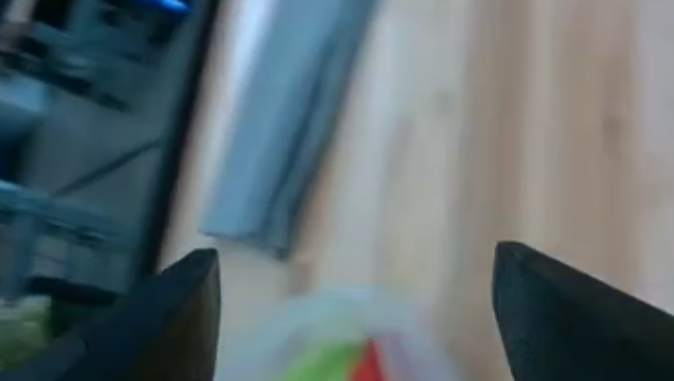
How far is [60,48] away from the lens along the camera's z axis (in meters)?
3.355

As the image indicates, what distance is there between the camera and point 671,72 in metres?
0.222

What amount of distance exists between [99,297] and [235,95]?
8.208 feet

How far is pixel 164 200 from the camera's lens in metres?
0.544

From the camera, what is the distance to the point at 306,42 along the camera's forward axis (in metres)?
0.401

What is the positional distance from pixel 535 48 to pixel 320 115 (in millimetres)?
142

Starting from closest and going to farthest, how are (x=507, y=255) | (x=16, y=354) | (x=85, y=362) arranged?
(x=85, y=362) → (x=507, y=255) → (x=16, y=354)

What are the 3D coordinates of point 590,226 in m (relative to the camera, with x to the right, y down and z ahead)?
(0.088, 0.012, 0.230)

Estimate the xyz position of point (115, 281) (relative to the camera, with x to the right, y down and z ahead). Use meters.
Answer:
(-1.029, 0.419, 2.916)

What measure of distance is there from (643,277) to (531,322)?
13.4cm

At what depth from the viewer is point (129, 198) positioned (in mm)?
3063

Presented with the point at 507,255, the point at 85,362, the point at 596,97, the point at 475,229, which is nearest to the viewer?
the point at 85,362

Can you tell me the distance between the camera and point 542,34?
272 mm

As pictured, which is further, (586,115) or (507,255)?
(586,115)

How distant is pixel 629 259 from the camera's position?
0.215 meters

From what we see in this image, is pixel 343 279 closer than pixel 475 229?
No

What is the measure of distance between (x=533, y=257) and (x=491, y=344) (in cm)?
15.5

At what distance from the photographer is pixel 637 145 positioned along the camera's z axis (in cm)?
22.4

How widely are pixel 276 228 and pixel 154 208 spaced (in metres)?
0.211

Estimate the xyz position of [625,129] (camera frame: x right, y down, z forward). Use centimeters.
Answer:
(10.1, -2.2, 22.9)

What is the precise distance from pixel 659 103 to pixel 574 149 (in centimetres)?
3.3

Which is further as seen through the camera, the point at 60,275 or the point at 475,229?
the point at 60,275

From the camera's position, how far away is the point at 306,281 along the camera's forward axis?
0.355 meters
